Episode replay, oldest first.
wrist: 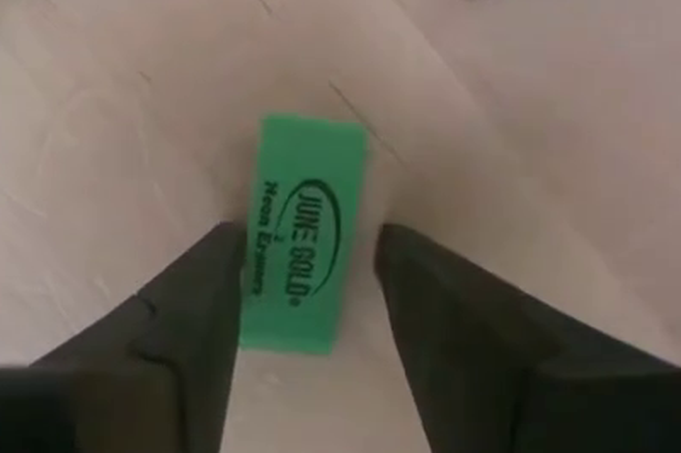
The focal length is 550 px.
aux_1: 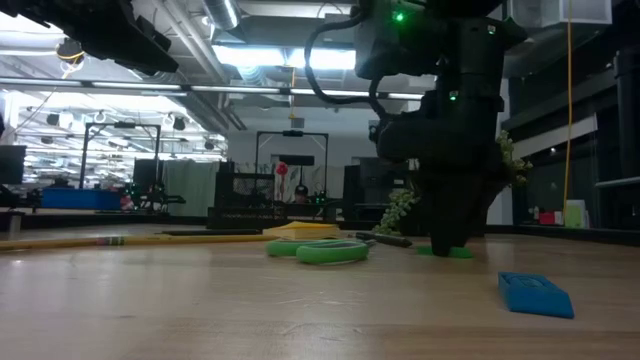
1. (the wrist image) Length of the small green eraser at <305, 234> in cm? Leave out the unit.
4.2
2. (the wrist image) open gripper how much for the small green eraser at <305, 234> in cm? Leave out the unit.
1.9
